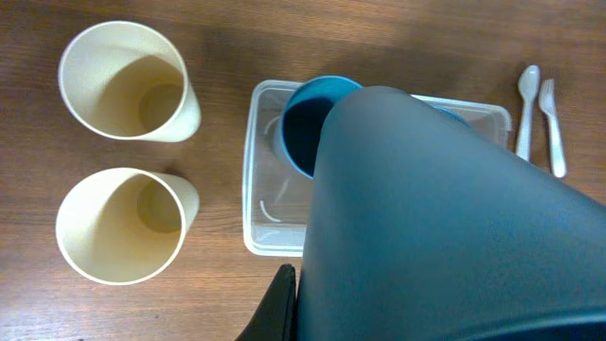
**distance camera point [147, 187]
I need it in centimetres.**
37.6 cm

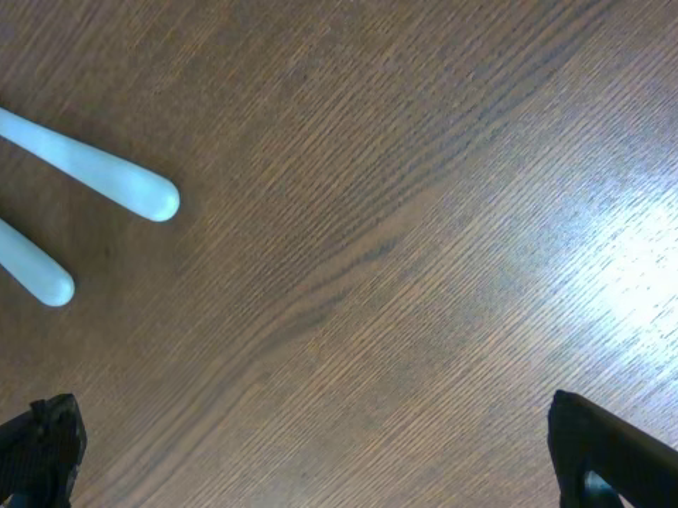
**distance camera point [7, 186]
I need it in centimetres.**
22.5 cm

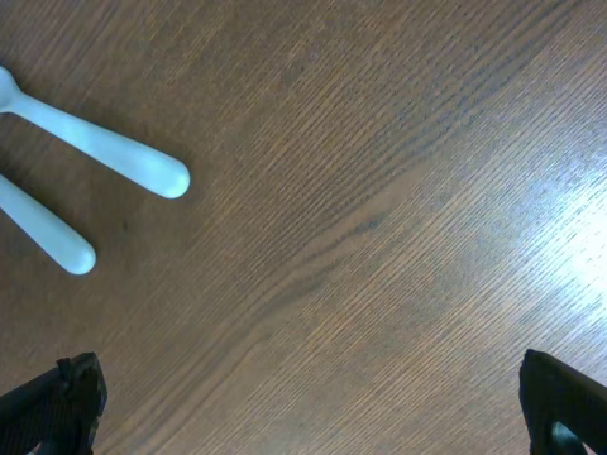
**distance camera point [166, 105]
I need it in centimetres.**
22.5 cm

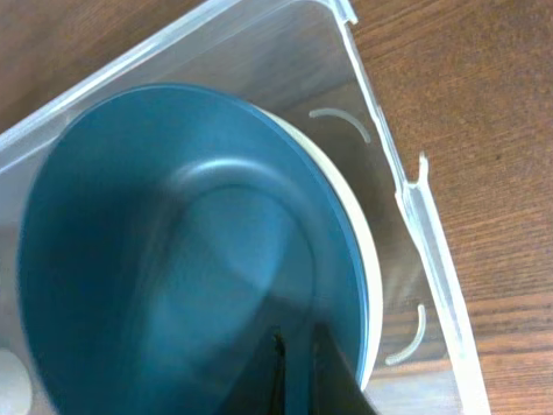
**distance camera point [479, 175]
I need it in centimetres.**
18.3 cm

